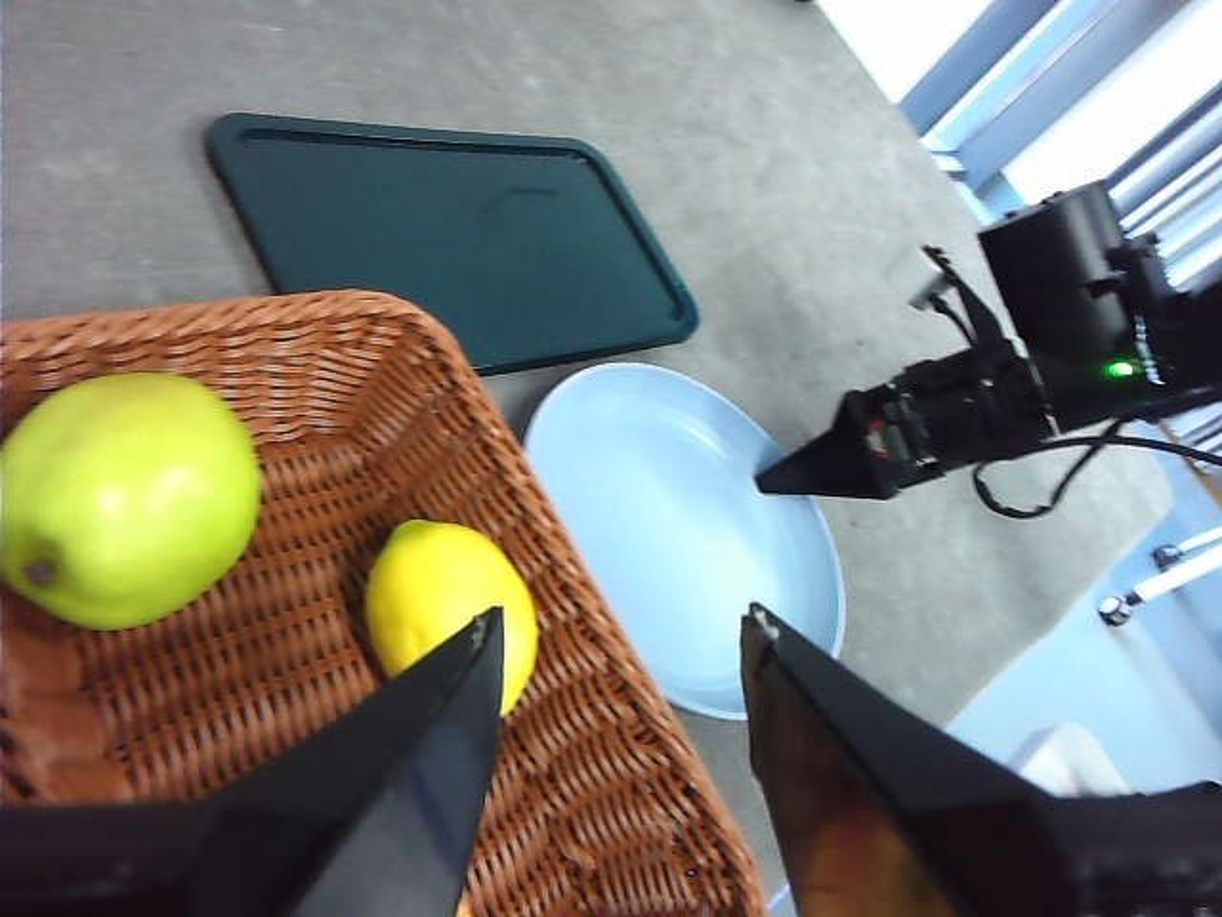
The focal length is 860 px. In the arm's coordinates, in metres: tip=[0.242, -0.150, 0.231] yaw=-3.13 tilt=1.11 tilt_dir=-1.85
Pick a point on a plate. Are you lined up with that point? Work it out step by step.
Plate: pixel (646, 459)
Going straight down, the gripper lands: below the image
Offset right in the image ≈ 0.141 m
Offset up in the image ≈ 0.244 m
Image right, in the arm's axes = (cos(yaw), sin(yaw)) = (cos(-3.13), sin(-3.13)) = (-1.000, -0.012)
Image up, in the arm's axes = (-sin(yaw), cos(yaw)) = (0.012, -1.000)
Move = offset right × image right + offset up × image up = 0.141 × (-1.000, -0.012) + 0.244 × (0.012, -1.000) = (-0.138, -0.246) m
Target = tip + move = (0.242, -0.150) + (-0.138, -0.246) = (0.104, -0.396) m
Length of the move = √((-0.138)² + (-0.246)²) = 0.282 m
Lined up (within 0.02 m)? 0.282 ≥ 0.02, so no
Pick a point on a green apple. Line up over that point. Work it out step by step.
Green apple: pixel (128, 472)
Going straight down, the gripper lands: below the image
Offset right in the image ≈ -0.085 m
Offset up in the image ≈ 0.091 m
Image right, in the arm's axes = (cos(yaw), sin(yaw)) = (cos(-3.13), sin(-3.13)) = (-1.000, -0.012)
Image up, in the arm's axes = (-sin(yaw), cos(yaw)) = (0.012, -1.000)
Move = offset right × image right + offset up × image up = -0.085 × (-1.000, -0.012) + 0.091 × (0.012, -1.000) = (0.086, -0.090) m
Target = tip + move = (0.242, -0.150) + (0.086, -0.090) = (0.328, -0.240) m
Length of the move = √(0.086² + (-0.090)²) = 0.124 m
Lined up already (within 0.02 m)? 0.124 ≥ 0.02, so no
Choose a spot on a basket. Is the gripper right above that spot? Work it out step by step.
Basket: pixel (379, 430)
Going straight down, the gripper lands: below the image
Offset right in the image ≈ -0.010 m
Offset up in the image ≈ 0.183 m
Image right, in the arm's axes = (cos(yaw), sin(yaw)) = (cos(-3.13), sin(-3.13)) = (-1.000, -0.012)
Image up, in the arm's axes = (-sin(yaw), cos(yaw)) = (0.012, -1.000)
Move = offset right × image right + offset up × image up = -0.010 × (-1.000, -0.012) + 0.183 × (0.012, -1.000) = (0.012, -0.183) m
Target = tip + move = (0.242, -0.150) + (0.012, -0.183) = (0.254, -0.333) m
Length of the move = √(0.012² + (-0.183)²) = 0.183 m
Lined up (within 0.02 m)? 0.183 ≥ 0.02, so no
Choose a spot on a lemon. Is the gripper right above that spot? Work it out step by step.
Lemon: pixel (440, 574)
Going straight down, the gripper lands: below the image
Offset right in the image ≈ 0.016 m
Offset up in the image ≈ 0.100 m
Image right, in the arm's axes = (cos(yaw), sin(yaw)) = (cos(-3.13), sin(-3.13)) = (-1.000, -0.012)
Image up, in the arm's axes = (-sin(yaw), cos(yaw)) = (0.012, -1.000)
Move = offset right × image right + offset up × image up = 0.016 × (-1.000, -0.012) + 0.100 × (0.012, -1.000) = (-0.015, -0.100) m
Target = tip + move = (0.242, -0.150) + (-0.015, -0.100) = (0.227, -0.250) m
Length of the move = √((-0.015)² + (-0.100)²) = 0.101 m
Lined up (within 0.02 m)? 0.101 ≥ 0.02, so no
